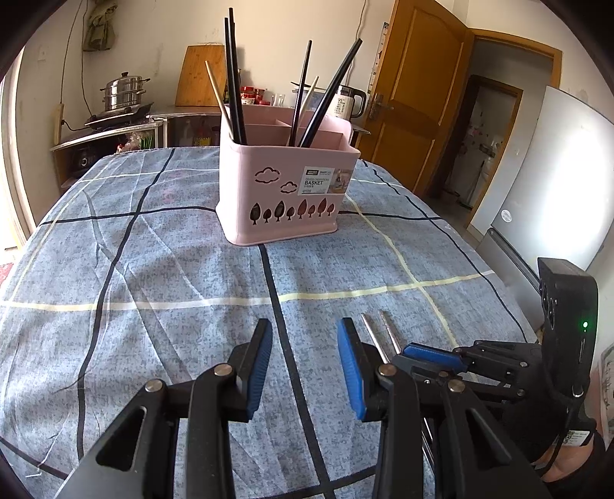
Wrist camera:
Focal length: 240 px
1. Range to the spot at pixel <418, 103>, in cm? Round it. Tell me briefly.
The camera is separated from the spot at pixel <418, 103> by 117 centimeters.
2. Could you estimate how far the kettle at pixel <347, 104> is from the camera, in cm? Round it. Tell me briefly.
From the viewpoint of this photo, the kettle at pixel <347, 104> is 102 centimeters away.
3. How far back from the lens is the wooden cutting board at pixel <200, 77>, in cm? Round it. Tell me briefly.
Measured from the camera, the wooden cutting board at pixel <200, 77> is 98 centimeters away.
